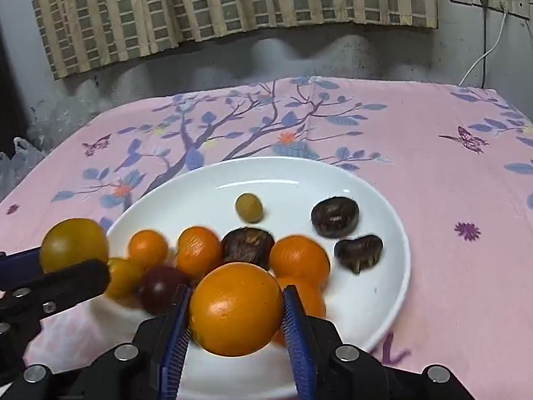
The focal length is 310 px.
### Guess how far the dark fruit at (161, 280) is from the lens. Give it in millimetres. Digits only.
208

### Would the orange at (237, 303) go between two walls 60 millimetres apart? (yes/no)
Yes

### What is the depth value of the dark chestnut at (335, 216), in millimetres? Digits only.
251

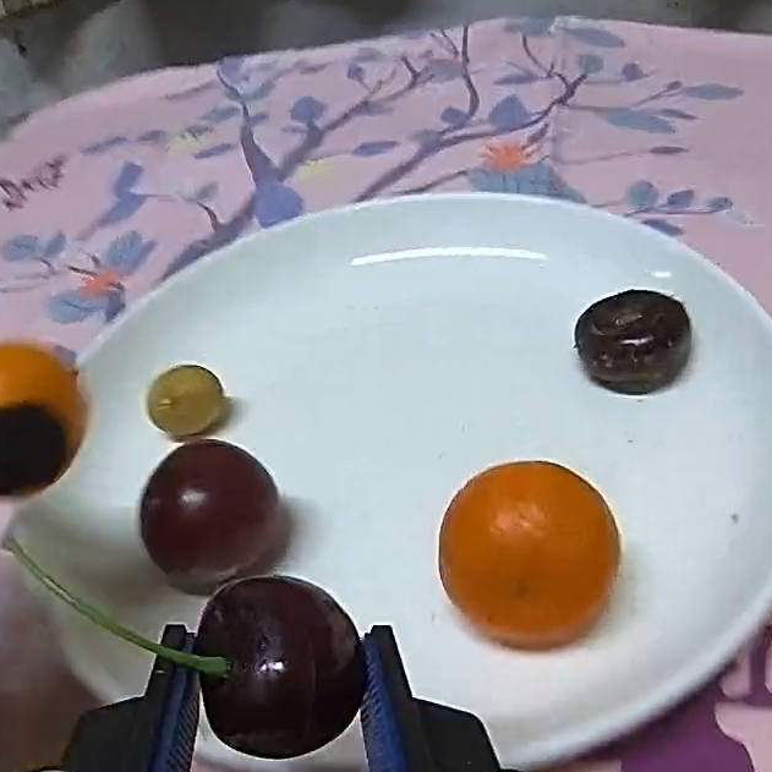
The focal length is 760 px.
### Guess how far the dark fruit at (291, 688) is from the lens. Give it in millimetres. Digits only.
108

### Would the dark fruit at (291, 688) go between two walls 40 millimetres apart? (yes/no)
Yes

